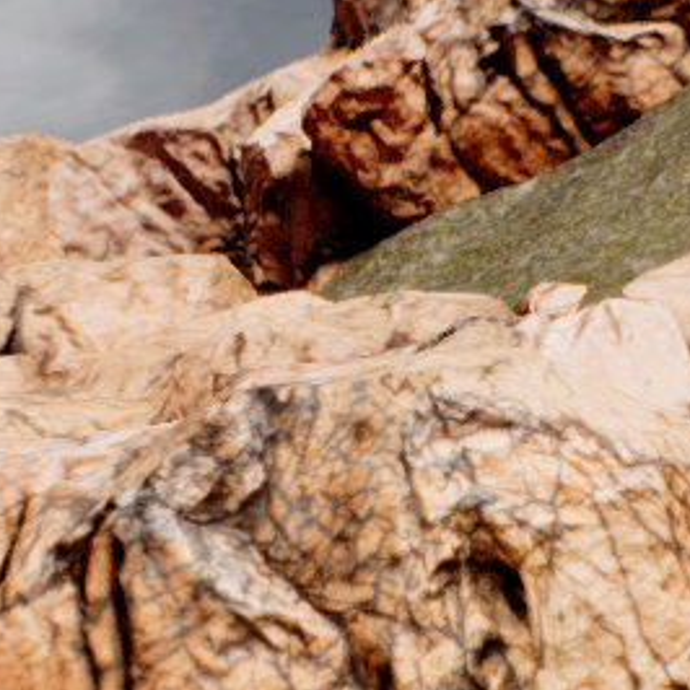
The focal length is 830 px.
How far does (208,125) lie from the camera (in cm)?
7749

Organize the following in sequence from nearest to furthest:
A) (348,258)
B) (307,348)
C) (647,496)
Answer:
(647,496) < (307,348) < (348,258)

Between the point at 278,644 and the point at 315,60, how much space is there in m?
70.9

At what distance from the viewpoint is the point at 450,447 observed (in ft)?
42.2

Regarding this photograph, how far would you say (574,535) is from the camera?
1225 centimetres

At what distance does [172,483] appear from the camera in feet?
46.2

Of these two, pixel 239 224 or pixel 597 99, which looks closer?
pixel 597 99

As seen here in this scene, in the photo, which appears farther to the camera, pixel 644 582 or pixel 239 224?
pixel 239 224

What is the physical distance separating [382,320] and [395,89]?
1094 inches

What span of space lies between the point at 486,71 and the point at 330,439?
42.0 m

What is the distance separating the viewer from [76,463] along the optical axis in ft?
54.5

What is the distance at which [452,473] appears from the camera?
12538 millimetres

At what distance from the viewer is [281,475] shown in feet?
45.6

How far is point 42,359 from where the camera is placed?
47862 millimetres

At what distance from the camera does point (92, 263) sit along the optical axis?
177ft

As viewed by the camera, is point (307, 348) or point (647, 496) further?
point (307, 348)

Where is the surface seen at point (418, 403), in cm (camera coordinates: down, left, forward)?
(96, -126, 1342)

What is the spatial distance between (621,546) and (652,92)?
41830 mm

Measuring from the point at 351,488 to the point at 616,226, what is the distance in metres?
25.0

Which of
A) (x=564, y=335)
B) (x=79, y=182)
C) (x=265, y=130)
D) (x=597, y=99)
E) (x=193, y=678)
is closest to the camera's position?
(x=193, y=678)

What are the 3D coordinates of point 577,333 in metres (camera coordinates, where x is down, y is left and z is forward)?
(-0.28, -5.59, 19.29)

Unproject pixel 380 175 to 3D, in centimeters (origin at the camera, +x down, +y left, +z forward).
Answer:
(-1101, -261, 5541)

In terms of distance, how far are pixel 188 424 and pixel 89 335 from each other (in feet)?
112
